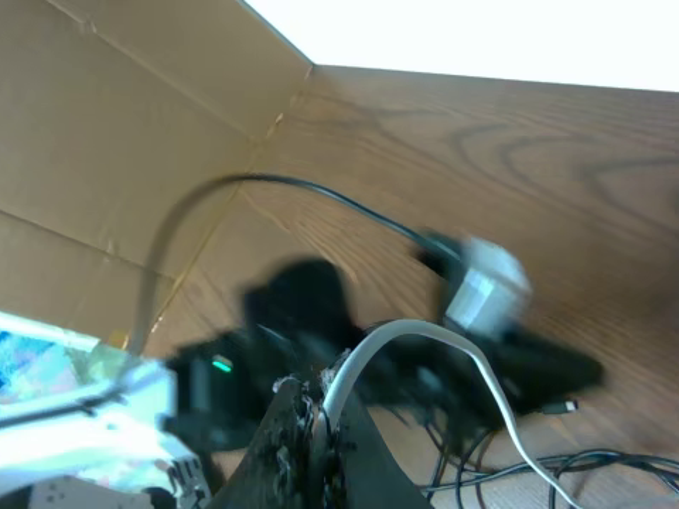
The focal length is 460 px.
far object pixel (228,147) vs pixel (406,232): pixel (228,147)
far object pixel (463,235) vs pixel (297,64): pixel (297,64)
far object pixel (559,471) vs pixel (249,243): pixel (249,243)
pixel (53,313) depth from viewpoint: 96.3cm
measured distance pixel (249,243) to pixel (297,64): 43.3cm
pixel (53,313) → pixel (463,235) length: 88.2cm
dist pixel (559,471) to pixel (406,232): 34.3cm
